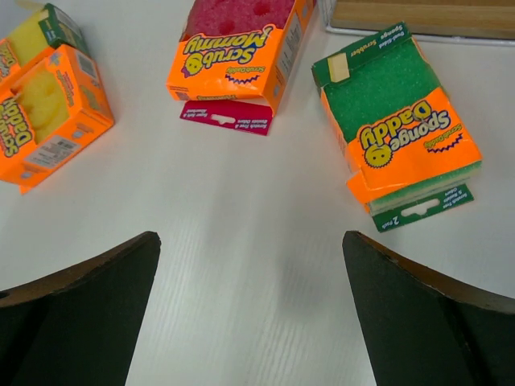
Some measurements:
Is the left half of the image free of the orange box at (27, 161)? no
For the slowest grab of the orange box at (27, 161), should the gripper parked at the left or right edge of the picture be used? right
